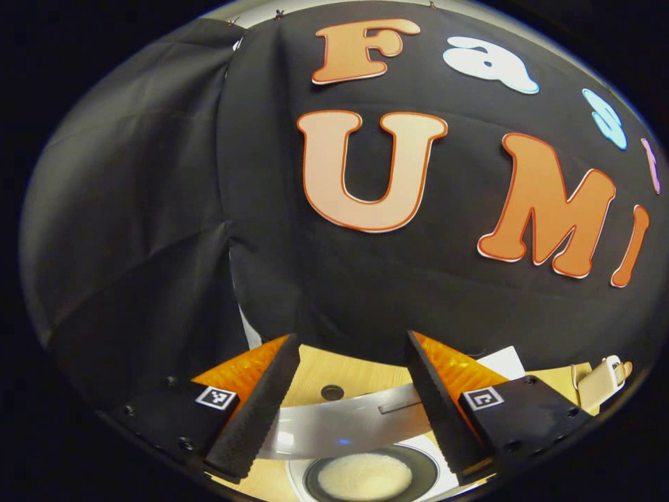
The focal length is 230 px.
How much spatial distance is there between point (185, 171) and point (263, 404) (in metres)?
0.614

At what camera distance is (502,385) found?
5.9 centimetres

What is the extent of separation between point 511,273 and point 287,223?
0.585 meters

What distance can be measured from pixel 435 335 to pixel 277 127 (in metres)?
0.749

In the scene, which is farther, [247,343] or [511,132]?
[247,343]

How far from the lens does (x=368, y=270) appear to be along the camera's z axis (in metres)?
0.515

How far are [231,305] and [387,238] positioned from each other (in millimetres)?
612

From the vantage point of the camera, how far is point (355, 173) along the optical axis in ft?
1.447

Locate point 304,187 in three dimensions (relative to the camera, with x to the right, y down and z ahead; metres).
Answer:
(-0.074, -0.170, 0.508)

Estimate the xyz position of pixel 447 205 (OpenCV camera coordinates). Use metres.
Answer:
(0.220, -0.103, 0.388)

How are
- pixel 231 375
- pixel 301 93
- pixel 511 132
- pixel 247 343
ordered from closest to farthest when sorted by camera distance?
pixel 231 375 < pixel 511 132 < pixel 301 93 < pixel 247 343

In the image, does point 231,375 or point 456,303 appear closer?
point 231,375

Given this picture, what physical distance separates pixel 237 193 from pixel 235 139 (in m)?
0.184

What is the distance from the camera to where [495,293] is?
0.402m

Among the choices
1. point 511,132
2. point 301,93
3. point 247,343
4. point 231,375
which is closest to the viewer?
point 231,375

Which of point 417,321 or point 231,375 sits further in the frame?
point 417,321

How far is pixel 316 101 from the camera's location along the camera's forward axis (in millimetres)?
400

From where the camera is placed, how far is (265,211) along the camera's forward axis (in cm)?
60.6

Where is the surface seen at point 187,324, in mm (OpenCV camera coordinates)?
(-444, 244, 525)

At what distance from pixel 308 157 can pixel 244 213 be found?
27.9cm

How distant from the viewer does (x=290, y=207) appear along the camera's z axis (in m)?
0.581

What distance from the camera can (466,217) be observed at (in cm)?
37.9

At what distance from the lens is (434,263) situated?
0.442 metres
